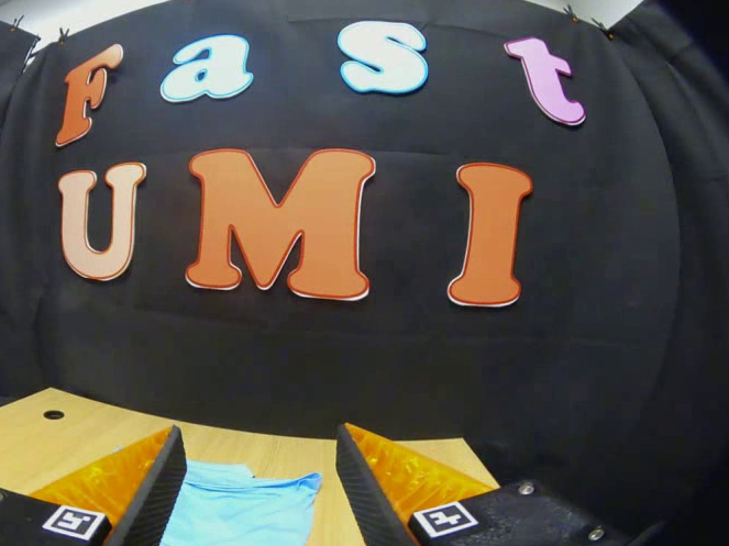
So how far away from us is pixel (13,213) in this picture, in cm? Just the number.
47.1

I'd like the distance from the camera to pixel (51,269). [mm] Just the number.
487

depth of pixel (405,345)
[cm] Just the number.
50.9

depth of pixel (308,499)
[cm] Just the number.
36.6

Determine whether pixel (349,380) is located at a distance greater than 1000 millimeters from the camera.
no

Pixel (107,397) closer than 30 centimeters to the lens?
no

